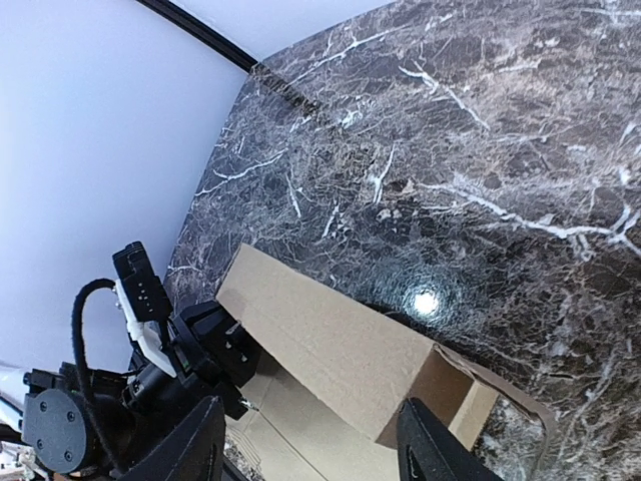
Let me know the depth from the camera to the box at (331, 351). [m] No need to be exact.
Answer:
0.16
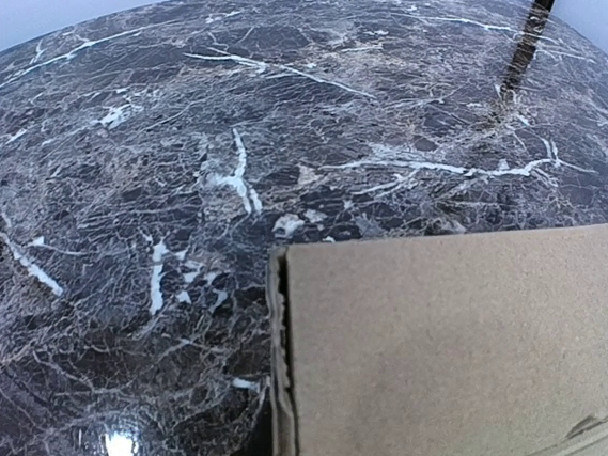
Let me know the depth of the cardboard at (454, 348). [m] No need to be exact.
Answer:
0.06
